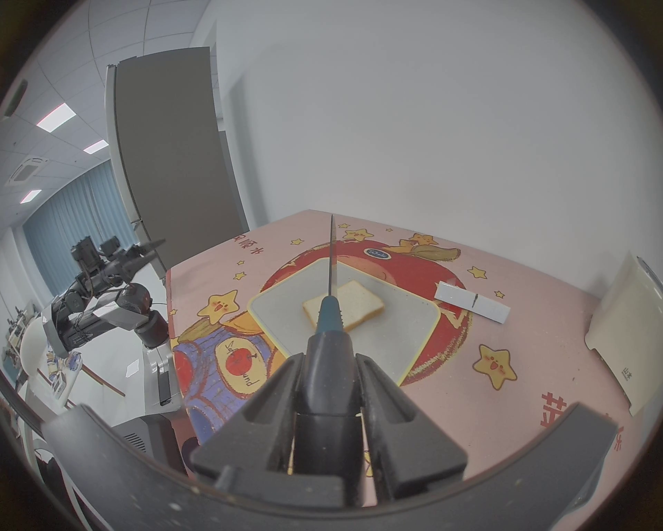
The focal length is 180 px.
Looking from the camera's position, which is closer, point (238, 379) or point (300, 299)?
point (238, 379)

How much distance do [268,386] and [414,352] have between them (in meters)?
0.185

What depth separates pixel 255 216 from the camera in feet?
3.967

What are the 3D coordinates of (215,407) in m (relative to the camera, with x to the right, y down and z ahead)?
(-0.130, 0.160, 0.147)

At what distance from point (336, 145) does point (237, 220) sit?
0.657 meters

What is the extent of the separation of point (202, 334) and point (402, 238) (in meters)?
0.473

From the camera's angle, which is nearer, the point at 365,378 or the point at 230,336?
the point at 365,378

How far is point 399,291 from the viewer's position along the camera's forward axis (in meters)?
0.277

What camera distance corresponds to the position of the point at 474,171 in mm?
297

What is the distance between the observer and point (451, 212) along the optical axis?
0.377m

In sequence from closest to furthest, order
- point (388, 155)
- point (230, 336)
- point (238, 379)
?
point (238, 379)
point (230, 336)
point (388, 155)

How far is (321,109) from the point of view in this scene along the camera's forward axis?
0.478 m

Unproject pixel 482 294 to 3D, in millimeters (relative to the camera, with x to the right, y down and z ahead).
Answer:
(257, 50, 246)

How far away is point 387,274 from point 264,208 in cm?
97.1

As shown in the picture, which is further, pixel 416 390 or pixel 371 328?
pixel 371 328

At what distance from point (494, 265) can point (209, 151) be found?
1118mm

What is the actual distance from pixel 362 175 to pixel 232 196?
680mm

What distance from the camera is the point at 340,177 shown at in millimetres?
569

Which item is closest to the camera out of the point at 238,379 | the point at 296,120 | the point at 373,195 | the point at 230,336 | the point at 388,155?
the point at 238,379

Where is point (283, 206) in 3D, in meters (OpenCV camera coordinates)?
(-0.249, -0.307, 0.901)

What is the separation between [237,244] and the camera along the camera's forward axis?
0.516 meters

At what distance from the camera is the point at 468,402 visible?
126mm

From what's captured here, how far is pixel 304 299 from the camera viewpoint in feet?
0.937
